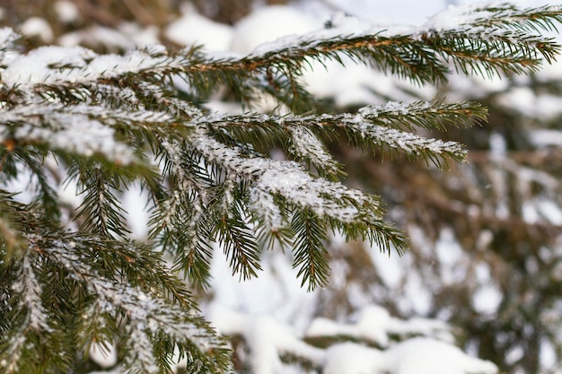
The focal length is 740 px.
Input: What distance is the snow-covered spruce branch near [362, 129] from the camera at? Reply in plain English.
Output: Seen from the camera, the snow-covered spruce branch near [362, 129] lies at a depth of 71.6cm.
